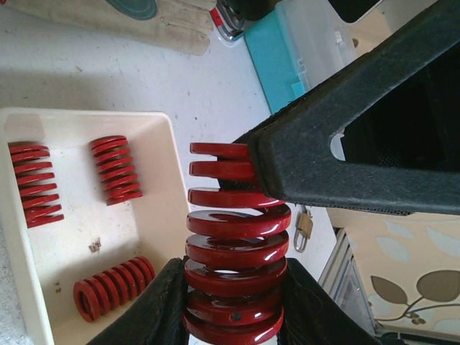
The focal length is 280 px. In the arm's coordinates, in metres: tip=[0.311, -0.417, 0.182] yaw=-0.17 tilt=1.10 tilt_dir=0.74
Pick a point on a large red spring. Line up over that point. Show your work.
Large red spring: pixel (233, 244)
Spot straight below the gripper: (58, 273)
Gap right in the image ≈ -0.015 m, ignoring height (the point only appears right of the landing spot because of the viewpoint)
Gap up in the image ≈ 0.007 m
Image right, in the arm's axes = (cos(yaw), sin(yaw)) = (cos(-0.17), sin(-0.17)) = (0.986, -0.169)
Image up, in the arm's axes = (-sin(yaw), cos(yaw)) = (0.169, 0.986)
Move = gap right · image right + gap up · image up = -0.015 · (0.986, -0.169) + 0.007 · (0.169, 0.986) = (-0.014, 0.009) m
Goal = tip + move = (0.311, -0.417) + (-0.014, 0.009) = (0.297, -0.408) m
Distance to move = √((-0.014)² + 0.009²) = 0.017 m
Lined up to begin with (within 0.02 m)? 0.017 < 0.02, so yes
